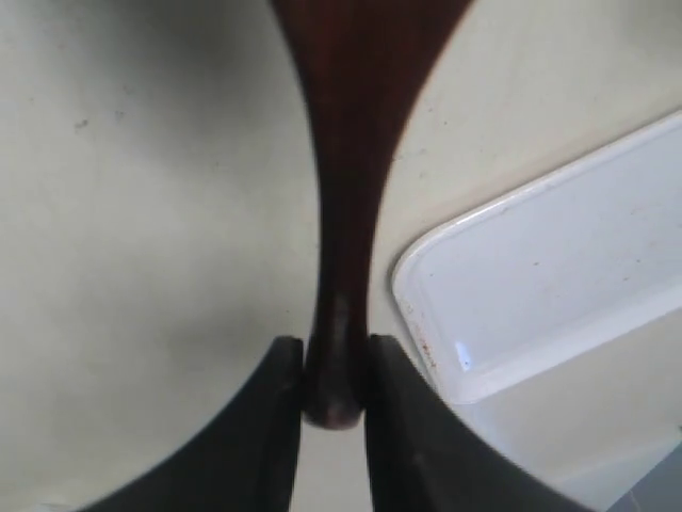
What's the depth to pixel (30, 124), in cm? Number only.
14.7
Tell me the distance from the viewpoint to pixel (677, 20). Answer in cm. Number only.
19.1
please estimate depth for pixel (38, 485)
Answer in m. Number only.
0.283
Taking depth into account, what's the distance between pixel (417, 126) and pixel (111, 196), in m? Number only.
0.107
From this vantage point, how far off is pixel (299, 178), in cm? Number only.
19.0
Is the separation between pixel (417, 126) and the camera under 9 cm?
nope
